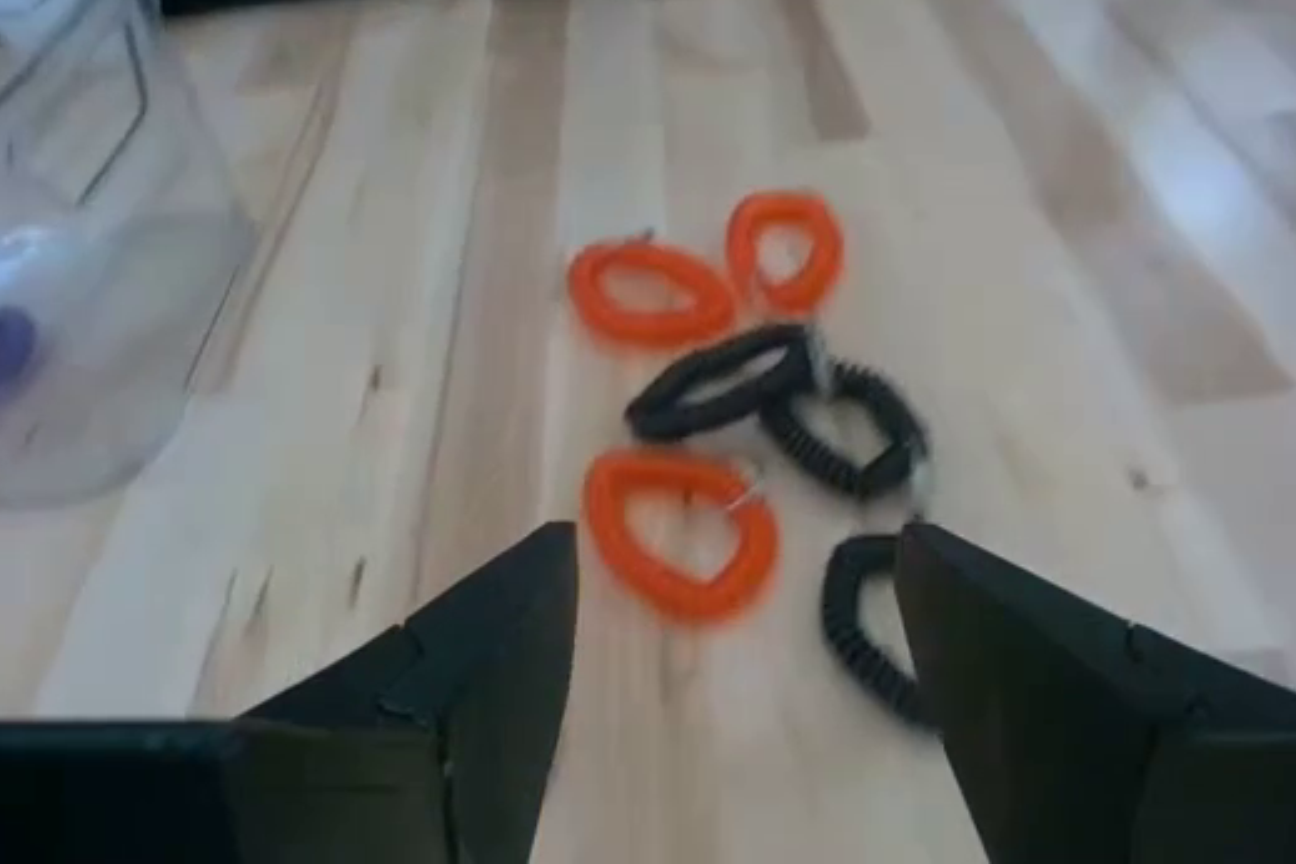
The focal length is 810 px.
Q1. If someone named the wrong side of the black coil at pixel x=860, y=563 for the orange keychain at pixel x=628, y=473 from the camera's view, which side would a correction say: right or left?
A1. Left

Q2. Taking x as the pixel column, increasing rightward, which object would argmin over x return: the black coil at pixel x=860, y=563 or the orange keychain at pixel x=628, y=473?
A2. The orange keychain

